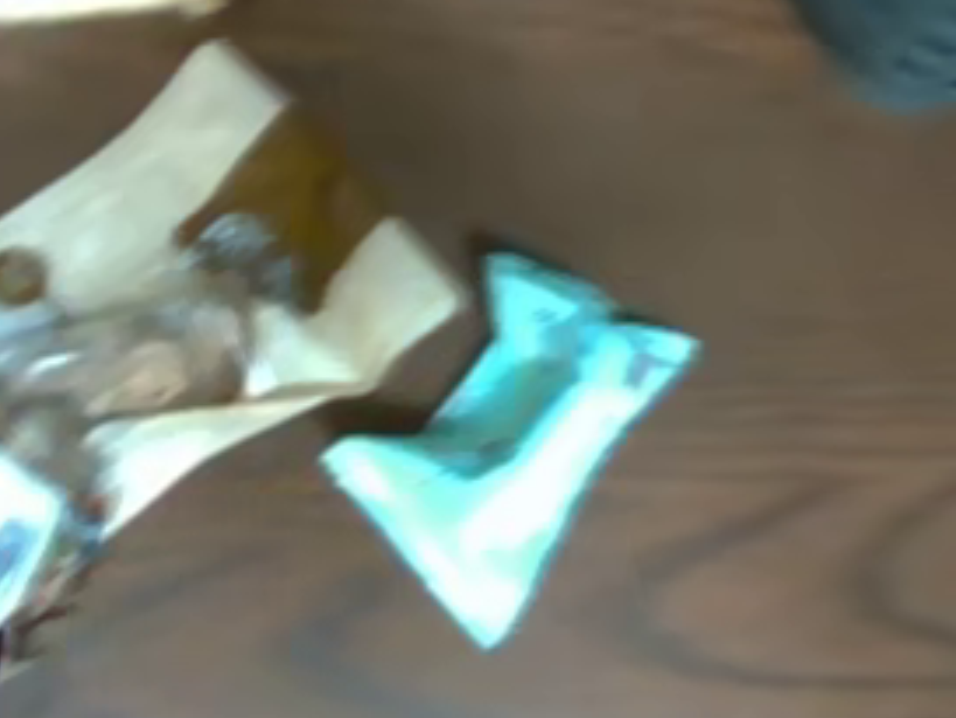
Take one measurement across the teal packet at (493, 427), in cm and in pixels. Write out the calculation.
Real size ~ 11.4 cm
Edges: (404, 560), (590, 284)
Apparent size = sqrt((590 - 404)**2 + (560 - 284)**2) = 333 px
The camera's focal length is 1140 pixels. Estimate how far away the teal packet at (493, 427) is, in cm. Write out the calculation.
Depth = focal length * real size / apparent size = 1140 * 11.4 / 333 = 39.0 cm
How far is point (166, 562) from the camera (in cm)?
38.7
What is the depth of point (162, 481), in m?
0.391
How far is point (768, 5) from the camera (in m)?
0.506
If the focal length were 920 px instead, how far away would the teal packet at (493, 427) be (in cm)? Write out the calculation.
Depth = focal length * real size / apparent size = 920 * 11.4 / 333 = 31.5 cm
